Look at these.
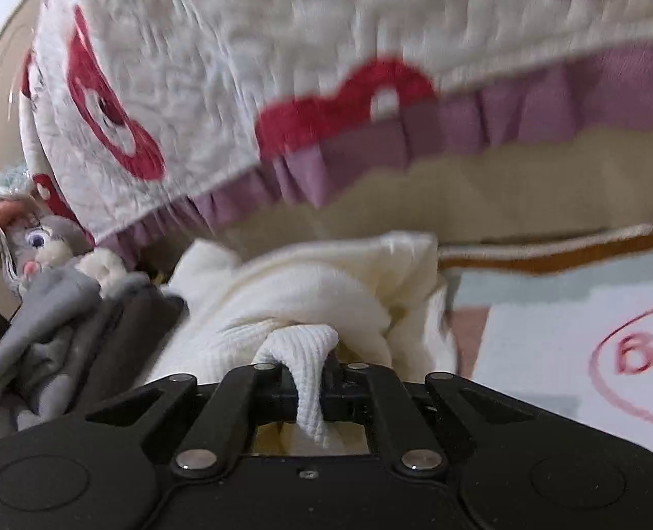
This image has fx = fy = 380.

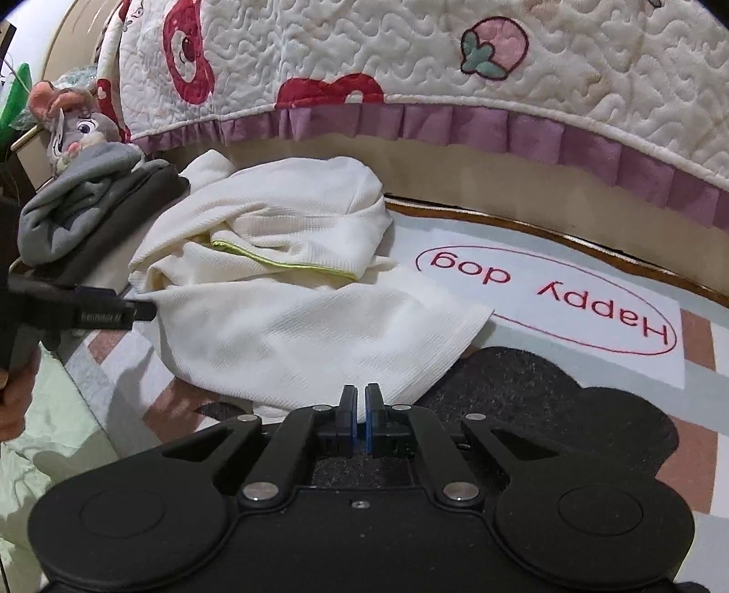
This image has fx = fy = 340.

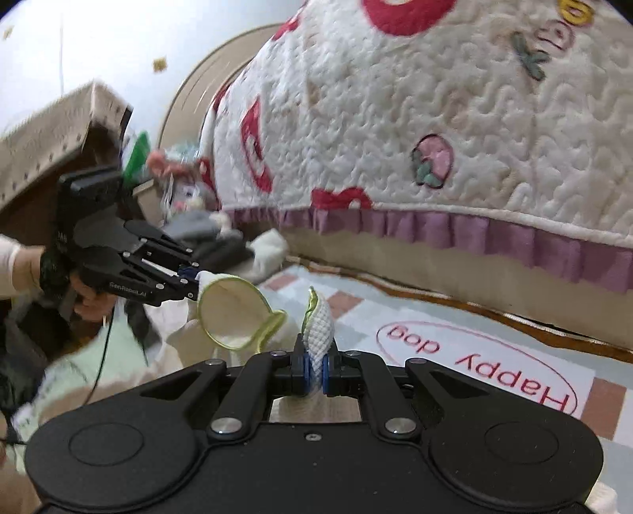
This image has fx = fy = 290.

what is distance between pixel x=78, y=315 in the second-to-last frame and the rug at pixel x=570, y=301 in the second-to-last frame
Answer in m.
Approximately 0.394 m.
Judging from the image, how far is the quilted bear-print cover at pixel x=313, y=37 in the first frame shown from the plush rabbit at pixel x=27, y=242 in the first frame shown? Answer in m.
Approximately 0.712 m.
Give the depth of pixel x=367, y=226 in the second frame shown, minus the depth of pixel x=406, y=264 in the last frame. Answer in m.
-0.142 m.
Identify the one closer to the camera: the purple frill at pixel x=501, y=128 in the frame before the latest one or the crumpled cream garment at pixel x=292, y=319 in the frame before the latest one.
The crumpled cream garment.
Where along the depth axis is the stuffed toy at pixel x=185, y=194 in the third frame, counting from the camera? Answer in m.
Approximately 0.964 m.
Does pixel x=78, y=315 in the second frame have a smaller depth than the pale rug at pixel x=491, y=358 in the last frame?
Yep.
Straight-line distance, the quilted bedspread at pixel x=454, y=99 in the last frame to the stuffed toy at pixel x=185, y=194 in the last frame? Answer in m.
Approximately 0.940 m.
